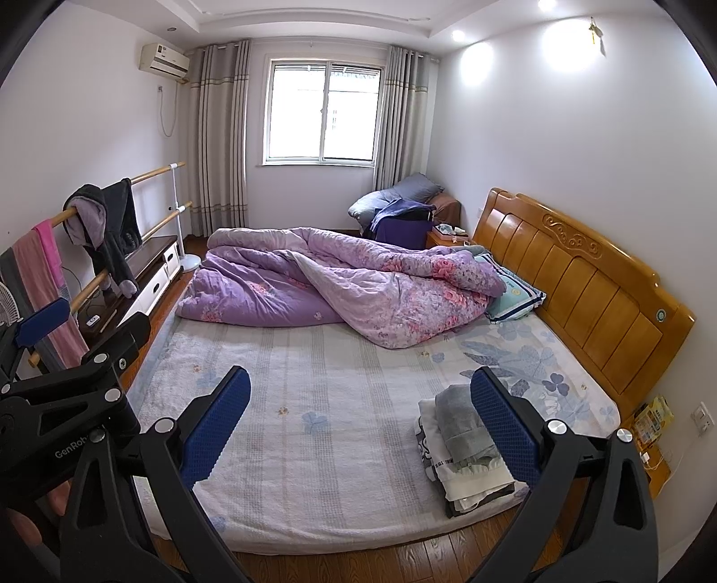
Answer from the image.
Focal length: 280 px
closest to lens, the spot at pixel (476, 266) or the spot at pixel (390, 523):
The spot at pixel (390, 523)
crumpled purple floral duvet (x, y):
(341, 283)
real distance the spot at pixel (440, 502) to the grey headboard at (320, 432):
No grey headboard in view
